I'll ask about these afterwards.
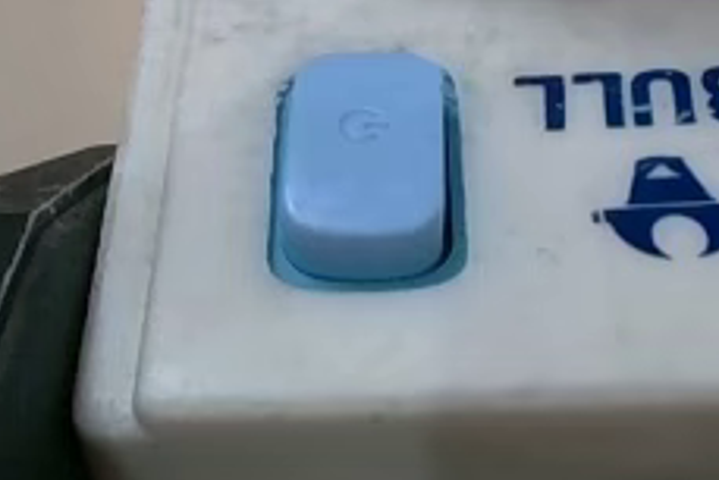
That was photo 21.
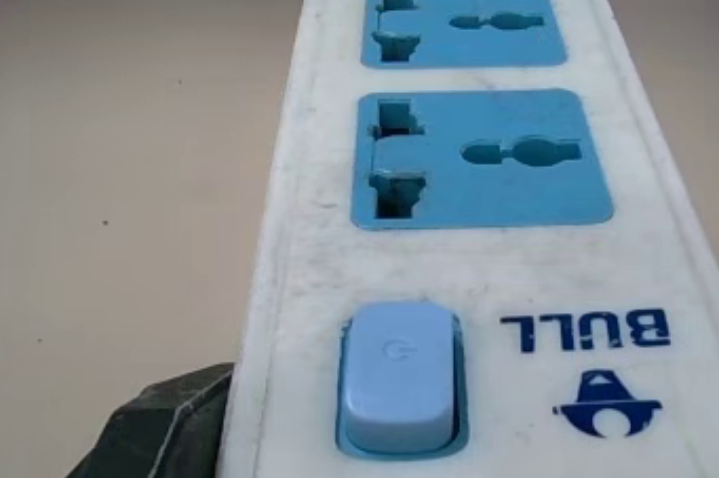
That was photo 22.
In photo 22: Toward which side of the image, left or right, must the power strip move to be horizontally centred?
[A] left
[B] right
[A]
